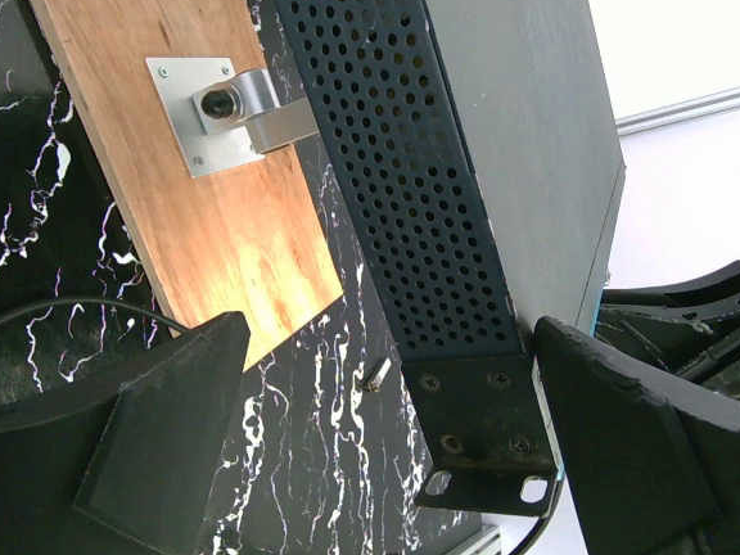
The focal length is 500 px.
[request] Please say which way the silver bracket must be moved horizontally for it to be centred in this photo.
[1] right [2] left
[reply] [1] right
[request] With the gripper fingers opening to 8 in, is the silver bracket too wide to fit between them?
[1] Yes [2] No
[reply] [2] No
[request] If the brown board at (230,239) had to go to where the silver bracket at (247,123) is, what would the move be in the camera's left/right, up/down and forward/back directions?
[1] 0.8 in to the right, then 3.9 in up, then 0.8 in back [2] 0.8 in to the left, then 3.9 in down, then 0.8 in back [3] 0.8 in to the left, then 3.9 in up, then 0.8 in back [4] 0.8 in to the right, then 3.9 in down, then 0.8 in back
[reply] [1] 0.8 in to the right, then 3.9 in up, then 0.8 in back
